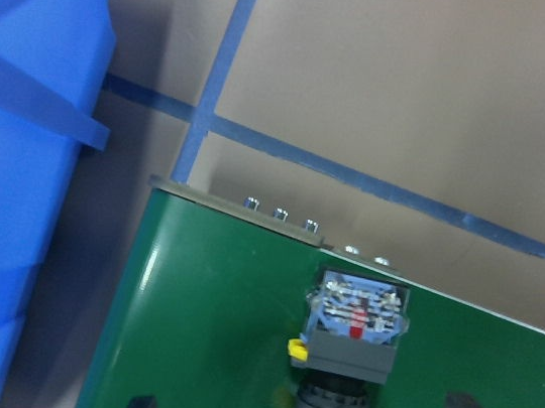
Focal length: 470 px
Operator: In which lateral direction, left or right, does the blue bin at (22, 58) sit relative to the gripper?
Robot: left
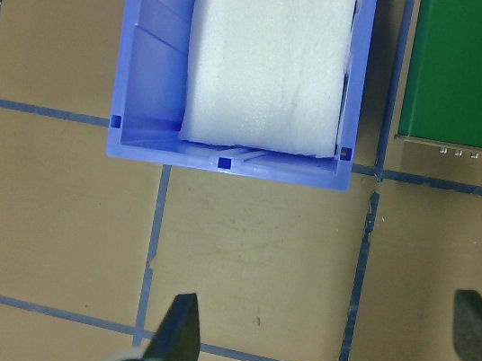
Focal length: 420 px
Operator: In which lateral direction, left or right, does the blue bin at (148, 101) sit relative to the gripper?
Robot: left
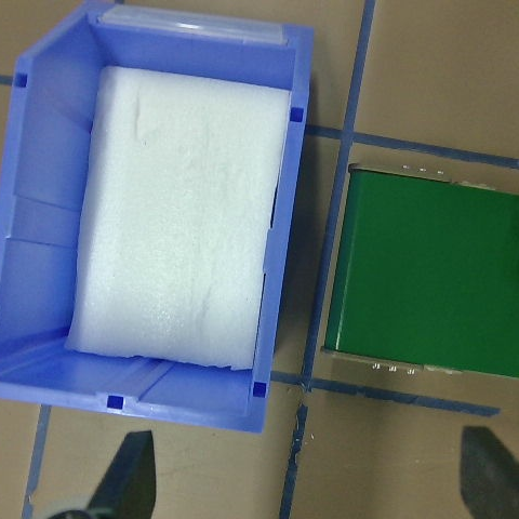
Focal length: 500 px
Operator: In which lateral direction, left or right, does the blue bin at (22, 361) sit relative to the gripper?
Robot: left
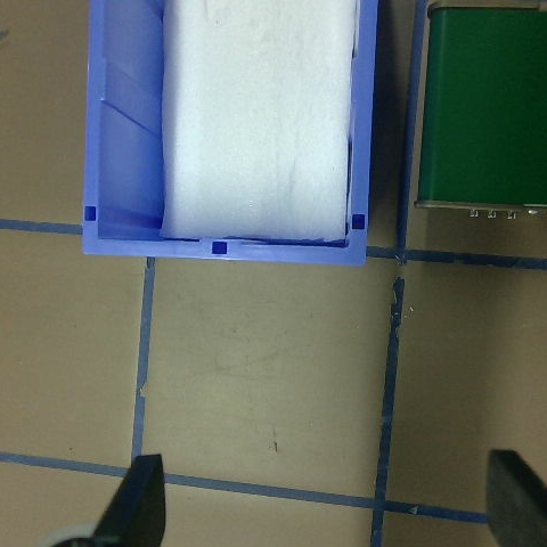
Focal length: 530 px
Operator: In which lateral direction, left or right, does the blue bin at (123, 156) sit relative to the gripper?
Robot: left
